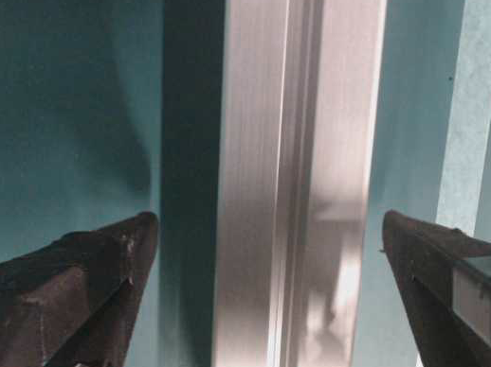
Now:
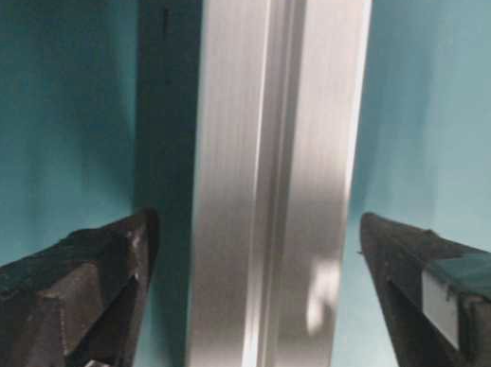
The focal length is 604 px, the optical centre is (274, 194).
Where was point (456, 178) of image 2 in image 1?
out of view
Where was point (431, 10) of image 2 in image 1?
out of view
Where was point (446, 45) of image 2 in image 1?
out of view
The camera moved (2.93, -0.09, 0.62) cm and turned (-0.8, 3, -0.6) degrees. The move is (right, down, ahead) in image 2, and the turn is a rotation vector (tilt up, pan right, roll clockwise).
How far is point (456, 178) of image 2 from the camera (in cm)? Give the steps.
In image 1: out of view, so can't triangulate
Depth ≈ 17.0 cm
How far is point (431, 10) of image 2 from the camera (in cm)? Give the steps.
In image 1: out of view, so can't triangulate
Depth ≈ 15.9 cm
